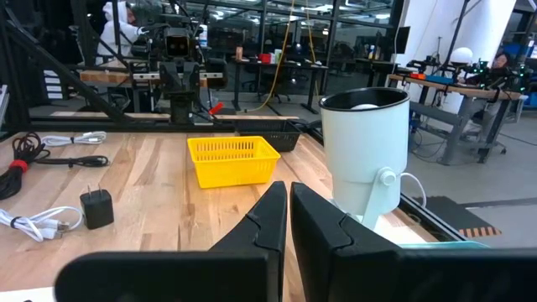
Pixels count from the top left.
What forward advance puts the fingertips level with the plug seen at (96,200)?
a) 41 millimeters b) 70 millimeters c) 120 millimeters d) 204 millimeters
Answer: d
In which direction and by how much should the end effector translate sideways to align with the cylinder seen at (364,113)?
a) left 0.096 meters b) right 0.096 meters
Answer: b
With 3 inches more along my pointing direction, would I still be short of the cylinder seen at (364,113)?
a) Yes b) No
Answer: a
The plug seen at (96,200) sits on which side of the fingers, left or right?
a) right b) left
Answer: b
